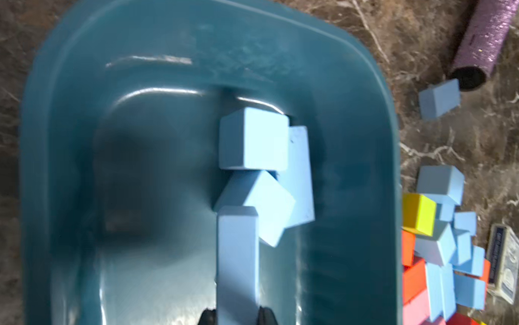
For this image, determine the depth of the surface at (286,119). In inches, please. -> about 5.8 inches
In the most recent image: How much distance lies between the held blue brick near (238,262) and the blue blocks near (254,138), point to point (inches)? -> about 2.6 inches
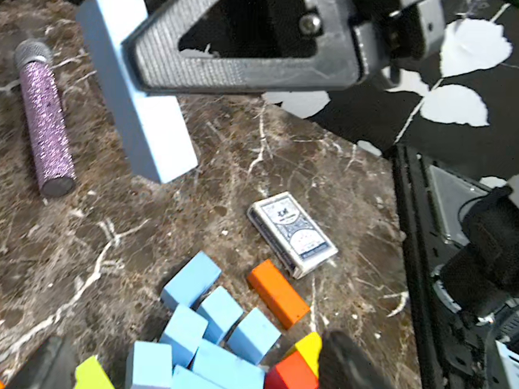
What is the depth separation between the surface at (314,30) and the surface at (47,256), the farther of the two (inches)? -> about 9.0 inches
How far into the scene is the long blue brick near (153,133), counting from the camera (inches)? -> about 4.8 inches
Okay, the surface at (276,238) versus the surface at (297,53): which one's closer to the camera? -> the surface at (297,53)
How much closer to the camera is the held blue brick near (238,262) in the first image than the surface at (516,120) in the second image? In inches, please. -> 26.2 inches
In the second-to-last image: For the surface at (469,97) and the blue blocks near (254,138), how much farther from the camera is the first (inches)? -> about 9.8 inches
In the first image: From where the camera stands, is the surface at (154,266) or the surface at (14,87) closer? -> the surface at (14,87)
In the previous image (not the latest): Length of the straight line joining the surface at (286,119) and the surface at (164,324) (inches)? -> about 5.0 inches
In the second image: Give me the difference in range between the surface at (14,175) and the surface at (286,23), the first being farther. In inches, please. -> about 10.2 inches
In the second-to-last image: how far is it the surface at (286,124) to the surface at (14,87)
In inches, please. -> about 5.2 inches
